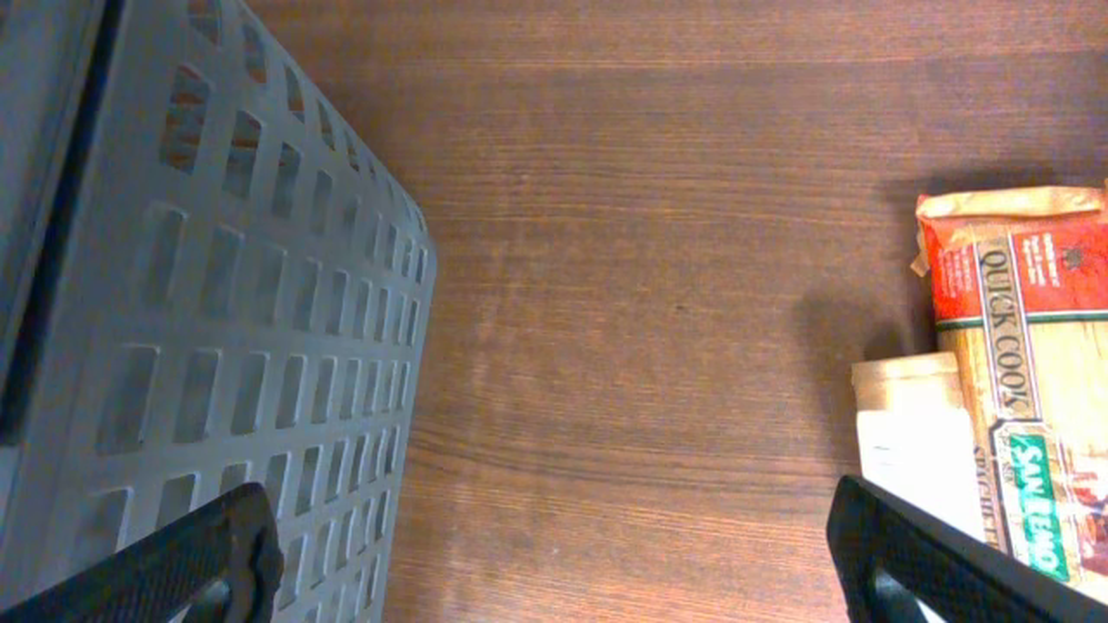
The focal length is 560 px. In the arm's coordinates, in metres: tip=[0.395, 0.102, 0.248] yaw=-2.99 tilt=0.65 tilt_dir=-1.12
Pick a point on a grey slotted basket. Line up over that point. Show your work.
Grey slotted basket: pixel (232, 296)
Where the gripper would land: (644, 434)
Offset right in the image: about -0.113 m
Offset up in the image: about 0.049 m
Image right, in the arm's axes = (cos(yaw), sin(yaw)) = (cos(-2.99), sin(-2.99)) = (-0.989, -0.151)
Image up, in the arm's axes = (-sin(yaw), cos(yaw)) = (0.151, -0.989)
Move = offset right * image right + offset up * image up = -0.113 * (-0.989, -0.151) + 0.049 * (0.151, -0.989) = (0.119, -0.031) m
Goal = tip + move = (0.395, 0.102) + (0.119, -0.031) = (0.514, 0.071) m
Length of the move = sqrt(0.119^2 + (-0.031)^2) = 0.123 m
Lined up to begin with (within 0.02 m)? 0.123 >= 0.02, so no
